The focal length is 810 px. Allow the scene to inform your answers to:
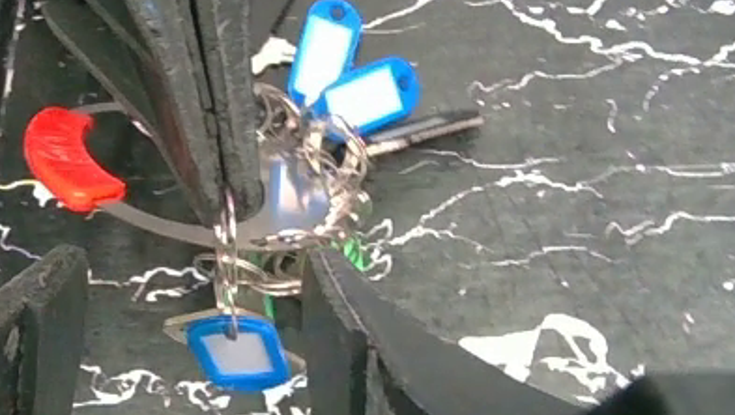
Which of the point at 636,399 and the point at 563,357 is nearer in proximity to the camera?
the point at 636,399

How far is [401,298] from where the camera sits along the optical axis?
0.280 meters

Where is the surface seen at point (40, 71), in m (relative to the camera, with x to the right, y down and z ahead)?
(-0.133, -0.055, 0.313)

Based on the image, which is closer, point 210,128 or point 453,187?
point 210,128

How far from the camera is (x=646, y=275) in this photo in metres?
0.286

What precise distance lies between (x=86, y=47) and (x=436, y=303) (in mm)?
144

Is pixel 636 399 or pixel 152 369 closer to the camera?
pixel 636 399

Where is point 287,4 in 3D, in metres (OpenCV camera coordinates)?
(-0.033, -0.083, 0.327)

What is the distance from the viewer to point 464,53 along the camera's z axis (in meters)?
0.320

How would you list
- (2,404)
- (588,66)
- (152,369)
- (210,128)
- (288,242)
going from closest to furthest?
(2,404) < (210,128) < (288,242) < (152,369) < (588,66)

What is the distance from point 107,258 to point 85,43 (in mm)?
107

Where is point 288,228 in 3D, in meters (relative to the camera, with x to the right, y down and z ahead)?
(-0.020, 0.005, 0.197)

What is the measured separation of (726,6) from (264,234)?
22.9 centimetres

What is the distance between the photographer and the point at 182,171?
178 mm

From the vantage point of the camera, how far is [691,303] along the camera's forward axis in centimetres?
28.3

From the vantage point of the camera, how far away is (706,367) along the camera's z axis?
28.6cm

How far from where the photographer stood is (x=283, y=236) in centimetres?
19.5

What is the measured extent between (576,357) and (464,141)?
84mm

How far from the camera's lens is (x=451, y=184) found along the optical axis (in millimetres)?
297

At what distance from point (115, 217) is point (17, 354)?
20.3 cm

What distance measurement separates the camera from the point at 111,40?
0.195 meters

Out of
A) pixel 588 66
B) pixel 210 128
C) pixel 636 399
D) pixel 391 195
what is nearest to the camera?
pixel 636 399

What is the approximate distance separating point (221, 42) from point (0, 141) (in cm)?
17.6
